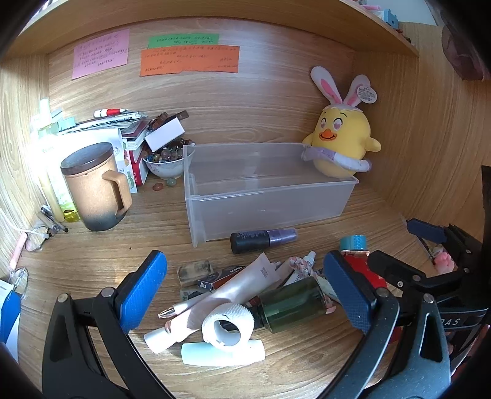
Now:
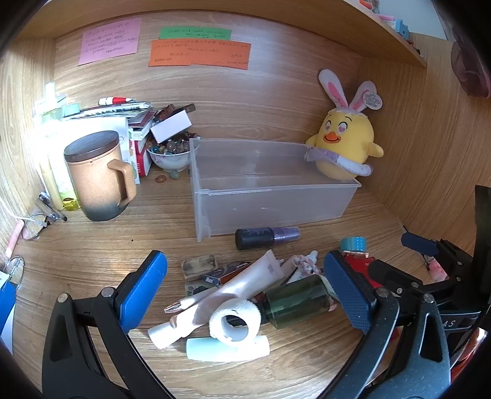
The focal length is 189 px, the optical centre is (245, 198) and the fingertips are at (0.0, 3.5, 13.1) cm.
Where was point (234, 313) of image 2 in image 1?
[225, 318]
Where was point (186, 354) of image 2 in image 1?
[182, 358]
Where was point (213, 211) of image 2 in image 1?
[208, 217]
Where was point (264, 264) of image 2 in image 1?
[257, 267]
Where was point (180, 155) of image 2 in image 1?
[175, 162]
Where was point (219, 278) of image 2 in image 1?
[212, 283]
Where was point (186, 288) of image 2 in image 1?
[181, 294]
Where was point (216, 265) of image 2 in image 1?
[211, 270]
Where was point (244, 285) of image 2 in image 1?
[237, 290]
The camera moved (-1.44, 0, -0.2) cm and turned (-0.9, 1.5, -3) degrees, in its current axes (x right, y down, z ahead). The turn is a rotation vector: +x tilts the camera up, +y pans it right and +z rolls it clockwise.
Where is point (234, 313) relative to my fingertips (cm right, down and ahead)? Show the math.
Match in image 1: (225, 318)
Lens distortion: too large to triangulate
Estimated depth ≈ 12.1 cm
Right of the camera ≈ -0.9 cm
Down from the camera ≈ 8.5 cm
From the fingertips = (right, down, depth) - fingertips = (-0.9, 8.5, 12.1) - (0.0, 3.5, 13.1) = (-0.9, 5.0, -1.0) cm
Would the fingertips close on that exact spot? no
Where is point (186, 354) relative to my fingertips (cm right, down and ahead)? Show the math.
Match in image 1: (182, 358)
Lens distortion: too large to triangulate
Estimated depth ≈ 11.3 cm
Right of the camera ≈ -5.0 cm
Down from the camera ≈ 13.1 cm
From the fingertips = (right, down, depth) - fingertips = (-5.0, 13.1, 11.3) - (0.0, 3.5, 13.1) = (-5.0, 9.6, -1.8) cm
Would the fingertips close on that exact spot? no
